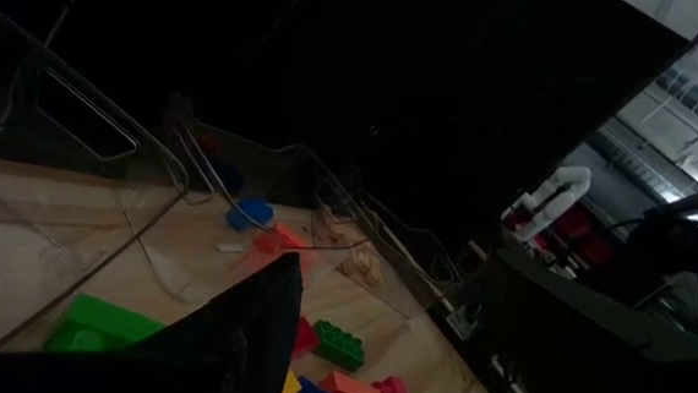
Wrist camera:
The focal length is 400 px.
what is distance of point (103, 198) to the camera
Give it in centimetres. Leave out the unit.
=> 37.0
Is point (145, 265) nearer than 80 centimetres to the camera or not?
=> yes
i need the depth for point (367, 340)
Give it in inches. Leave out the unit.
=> 21.0
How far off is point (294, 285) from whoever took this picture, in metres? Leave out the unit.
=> 0.094
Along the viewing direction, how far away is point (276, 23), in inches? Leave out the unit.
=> 52.5
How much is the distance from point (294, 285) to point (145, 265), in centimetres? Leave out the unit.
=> 30.6
